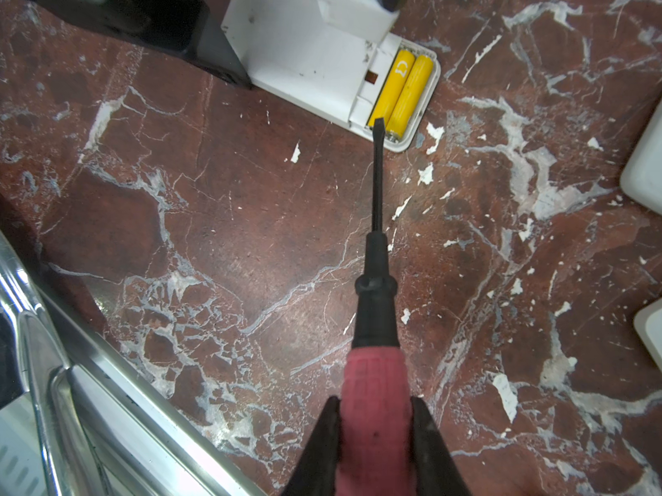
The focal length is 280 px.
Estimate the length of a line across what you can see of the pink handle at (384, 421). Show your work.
Real size ~ 2.0 cm
Endpoints: (341, 421), (411, 421)
Size in the image = 411 - 341 = 70 px
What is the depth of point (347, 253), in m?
0.18
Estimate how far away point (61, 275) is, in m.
0.20
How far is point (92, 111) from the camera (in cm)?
19.4
